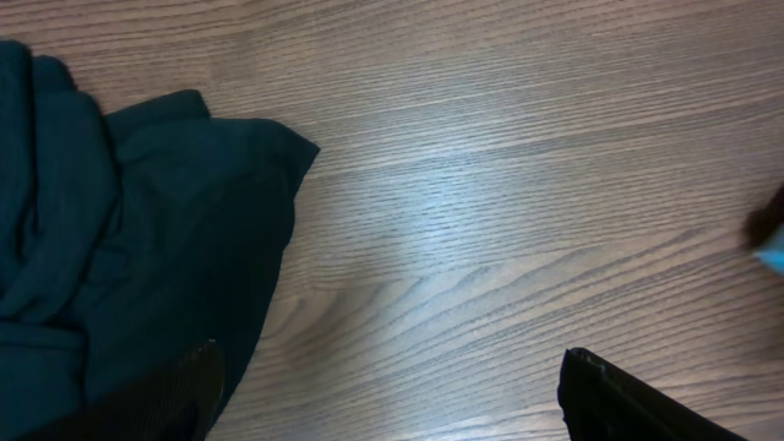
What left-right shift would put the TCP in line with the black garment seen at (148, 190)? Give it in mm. 175 mm left
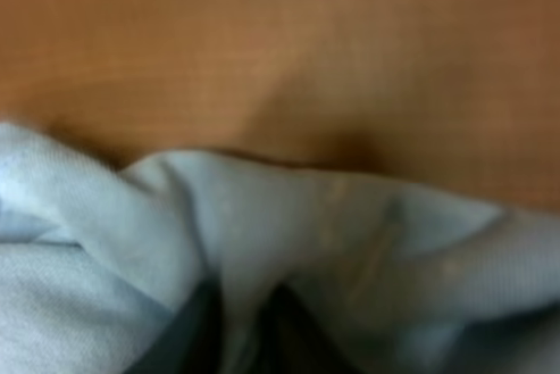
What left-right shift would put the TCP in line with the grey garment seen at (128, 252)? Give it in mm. 31 mm left
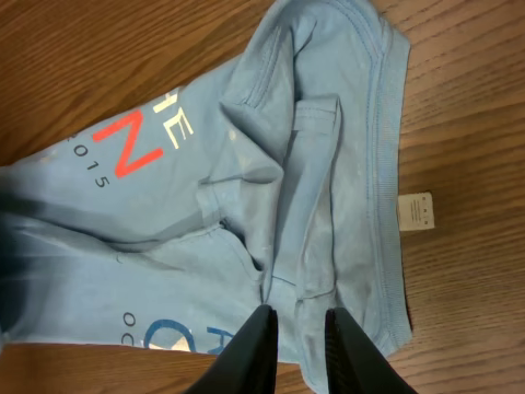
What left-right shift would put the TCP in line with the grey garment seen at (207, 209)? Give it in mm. 75 mm left
